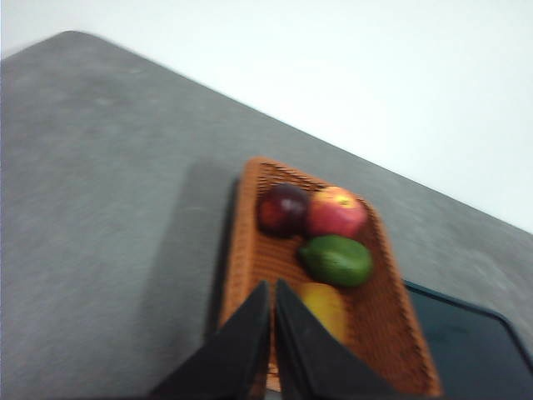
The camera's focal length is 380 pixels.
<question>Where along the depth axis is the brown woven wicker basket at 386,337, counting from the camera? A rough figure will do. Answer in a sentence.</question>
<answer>From where the picture was taken, the brown woven wicker basket at 386,337 is about 37 cm away.</answer>
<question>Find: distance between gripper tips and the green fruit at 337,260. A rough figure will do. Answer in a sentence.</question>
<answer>The separation between the fingertips and the green fruit at 337,260 measures 29 cm.</answer>
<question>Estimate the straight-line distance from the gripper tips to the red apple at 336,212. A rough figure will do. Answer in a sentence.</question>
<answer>The Euclidean distance from the gripper fingertips to the red apple at 336,212 is 33 cm.</answer>
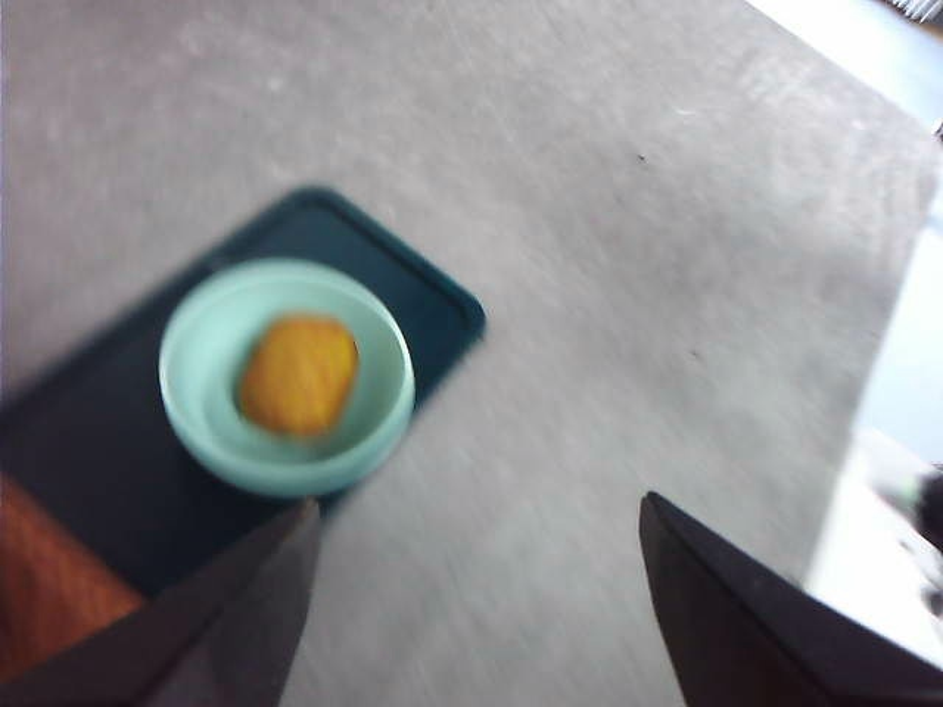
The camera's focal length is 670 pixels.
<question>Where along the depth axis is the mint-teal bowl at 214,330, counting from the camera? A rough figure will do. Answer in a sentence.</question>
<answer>From where the picture was taken, the mint-teal bowl at 214,330 is about 36 cm away.</answer>
